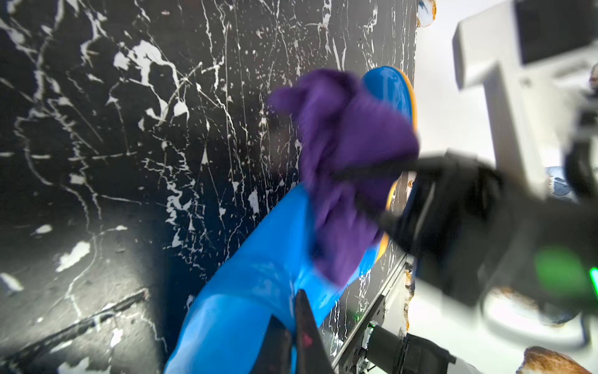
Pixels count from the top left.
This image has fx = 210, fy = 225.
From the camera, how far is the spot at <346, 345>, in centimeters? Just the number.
37.4
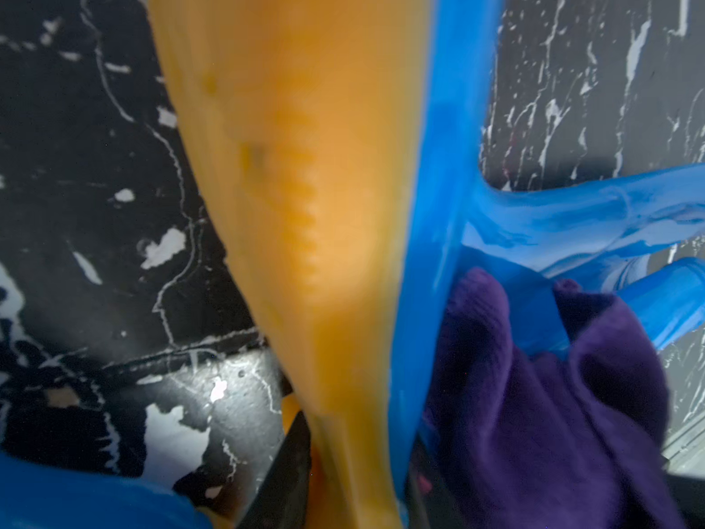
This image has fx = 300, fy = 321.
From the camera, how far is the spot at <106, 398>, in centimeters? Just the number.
9.8
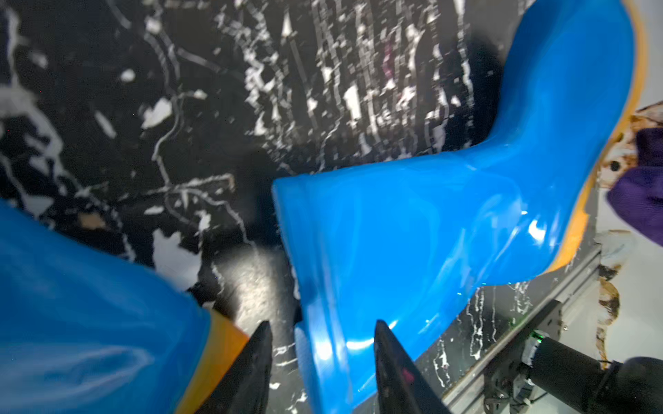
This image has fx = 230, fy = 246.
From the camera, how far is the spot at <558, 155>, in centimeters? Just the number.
18.8
